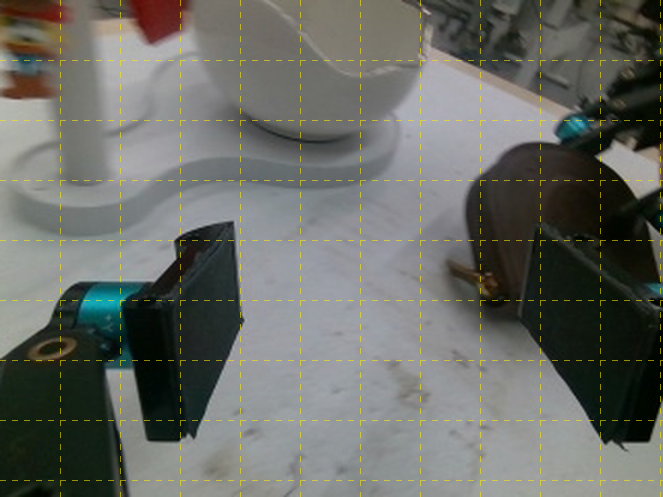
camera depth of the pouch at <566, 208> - 218 millimeters
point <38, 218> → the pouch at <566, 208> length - 241 millimeters
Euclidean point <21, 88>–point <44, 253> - 70 millimeters
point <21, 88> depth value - 141 millimeters
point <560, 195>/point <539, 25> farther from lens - point <539, 25>
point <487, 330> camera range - 210 millimeters
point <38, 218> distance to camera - 191 millimeters
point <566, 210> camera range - 218 millimeters
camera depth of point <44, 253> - 184 millimeters
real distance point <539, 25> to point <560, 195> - 2921 millimeters
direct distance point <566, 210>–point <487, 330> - 72 millimeters
